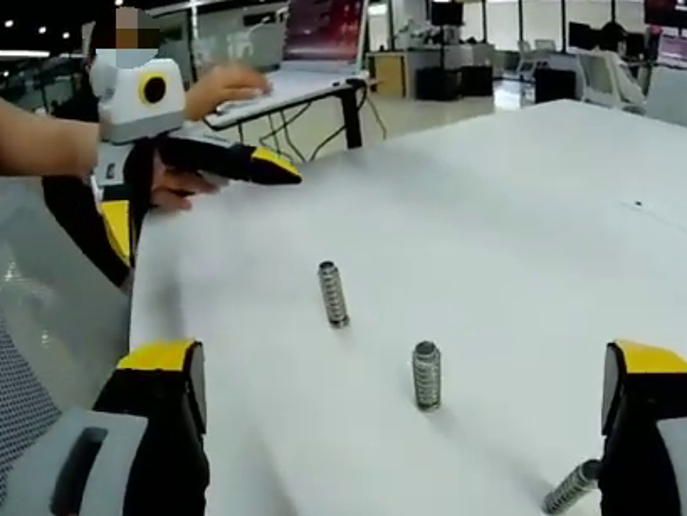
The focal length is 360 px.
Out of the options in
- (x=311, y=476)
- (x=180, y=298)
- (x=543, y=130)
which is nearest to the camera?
(x=311, y=476)

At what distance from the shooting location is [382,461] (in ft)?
0.609

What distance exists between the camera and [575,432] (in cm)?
16.5

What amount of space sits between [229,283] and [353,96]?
0.548m

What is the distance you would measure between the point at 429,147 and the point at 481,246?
0.346m

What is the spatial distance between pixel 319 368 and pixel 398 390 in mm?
60

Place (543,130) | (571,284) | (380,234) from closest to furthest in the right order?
(571,284) < (380,234) < (543,130)

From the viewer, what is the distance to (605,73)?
5.156 feet

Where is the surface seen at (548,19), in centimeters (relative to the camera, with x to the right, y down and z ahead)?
(328.3, -380.0, 411.6)

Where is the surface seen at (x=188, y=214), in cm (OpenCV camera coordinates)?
(-24.6, -6.0, 52.5)

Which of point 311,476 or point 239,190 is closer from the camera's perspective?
point 311,476

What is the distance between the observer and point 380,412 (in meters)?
0.216

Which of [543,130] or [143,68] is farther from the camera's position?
[543,130]

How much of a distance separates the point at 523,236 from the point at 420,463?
266 millimetres

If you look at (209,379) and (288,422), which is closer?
(288,422)

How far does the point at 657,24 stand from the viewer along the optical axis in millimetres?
1636

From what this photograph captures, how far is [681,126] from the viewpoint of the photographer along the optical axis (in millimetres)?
585

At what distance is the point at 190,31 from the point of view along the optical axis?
178.37 inches

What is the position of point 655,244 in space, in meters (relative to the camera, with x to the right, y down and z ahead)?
(0.332, 0.003, 0.276)

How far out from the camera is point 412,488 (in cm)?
16.7

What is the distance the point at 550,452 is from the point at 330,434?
5.21 inches

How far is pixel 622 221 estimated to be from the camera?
326 mm

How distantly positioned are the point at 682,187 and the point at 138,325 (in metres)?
0.739
